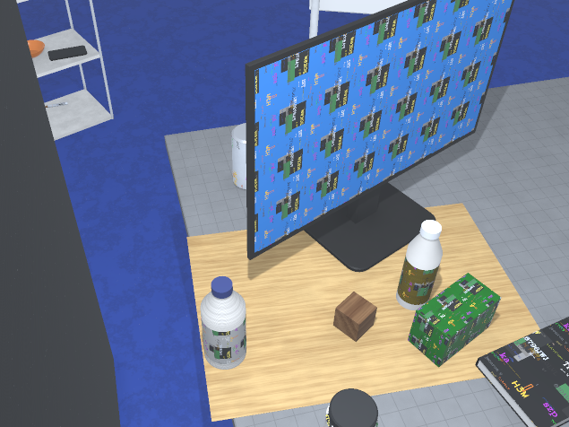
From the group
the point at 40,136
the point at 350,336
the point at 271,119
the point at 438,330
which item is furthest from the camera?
the point at 40,136

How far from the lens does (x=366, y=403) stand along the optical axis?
777mm

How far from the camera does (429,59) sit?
3.299 feet

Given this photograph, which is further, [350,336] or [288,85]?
[350,336]

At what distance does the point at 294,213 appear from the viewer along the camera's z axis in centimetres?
99.9

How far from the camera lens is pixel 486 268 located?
1.118 m

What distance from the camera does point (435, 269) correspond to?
0.981 metres

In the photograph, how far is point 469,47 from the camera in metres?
1.063

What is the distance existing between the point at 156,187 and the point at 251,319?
5.030 feet

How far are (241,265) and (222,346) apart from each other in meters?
0.222

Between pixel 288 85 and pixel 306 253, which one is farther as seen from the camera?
pixel 306 253

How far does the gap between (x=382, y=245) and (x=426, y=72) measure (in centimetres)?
31.3

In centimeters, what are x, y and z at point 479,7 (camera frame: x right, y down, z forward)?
(31.2, -32.9, 101.6)

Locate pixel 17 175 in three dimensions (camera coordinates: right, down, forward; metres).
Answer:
(-0.360, -0.051, 0.828)

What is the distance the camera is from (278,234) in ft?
3.292

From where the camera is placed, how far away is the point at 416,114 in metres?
1.074

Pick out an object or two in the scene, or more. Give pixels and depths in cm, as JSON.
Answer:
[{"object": "bottle", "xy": [223, 325], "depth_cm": 87.1}, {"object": "book", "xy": [556, 374], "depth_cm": 94.2}, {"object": "box", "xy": [452, 318], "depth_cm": 93.8}, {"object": "monitor", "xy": [364, 123], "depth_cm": 98.6}]

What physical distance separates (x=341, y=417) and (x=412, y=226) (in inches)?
19.64
